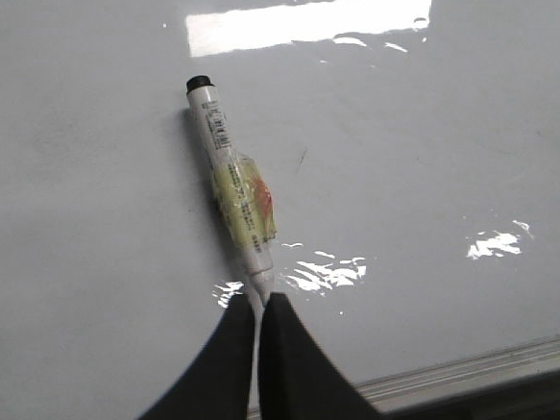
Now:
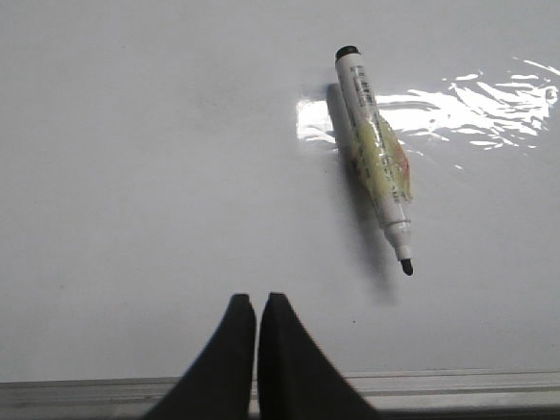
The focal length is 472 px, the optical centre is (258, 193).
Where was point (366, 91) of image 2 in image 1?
[221, 131]
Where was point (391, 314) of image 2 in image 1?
hidden
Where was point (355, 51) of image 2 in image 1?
[207, 83]
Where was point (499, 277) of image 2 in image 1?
[358, 295]
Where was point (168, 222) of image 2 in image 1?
[18, 294]
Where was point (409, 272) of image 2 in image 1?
hidden
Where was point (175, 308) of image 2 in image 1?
[41, 386]
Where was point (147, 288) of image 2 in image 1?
[5, 371]
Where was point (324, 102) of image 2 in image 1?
[179, 131]
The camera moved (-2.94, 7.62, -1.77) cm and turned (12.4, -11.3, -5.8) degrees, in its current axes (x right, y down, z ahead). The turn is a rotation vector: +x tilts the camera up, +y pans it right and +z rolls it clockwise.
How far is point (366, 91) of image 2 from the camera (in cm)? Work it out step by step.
Same point in image 1: (221, 131)
Lens distortion: small
Corrected for the turn = (221, 131) rotated by (-12.4, 11.3, 5.8) degrees = (316, 235)
Shift in y = 235 - 91 = 144 px
Pixels from centre = 235 - 193 = 42 px
Depth = (focal length · move down - pixels from centre · move ahead) / shift = (472 · 7.62 - 42 · (-1.77)) / 144 = (3596.64 - (-74.34)) / 144 = 3670.98 / 144 = 25.5 cm
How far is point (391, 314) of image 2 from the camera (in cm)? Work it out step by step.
Same point in image 1: hidden, so can't triangulate
Estimated depth ≈ 24.4 cm
